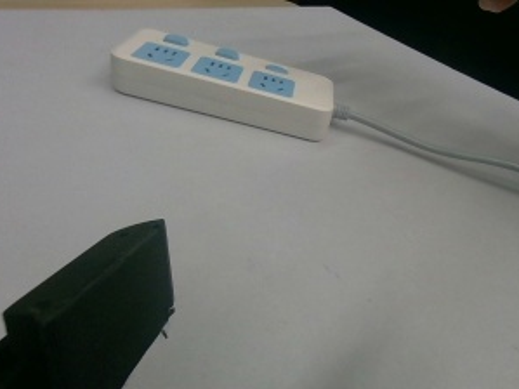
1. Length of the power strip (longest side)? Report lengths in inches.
That's around 6.4 inches.
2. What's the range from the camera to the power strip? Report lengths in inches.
Looks like 10.8 inches.
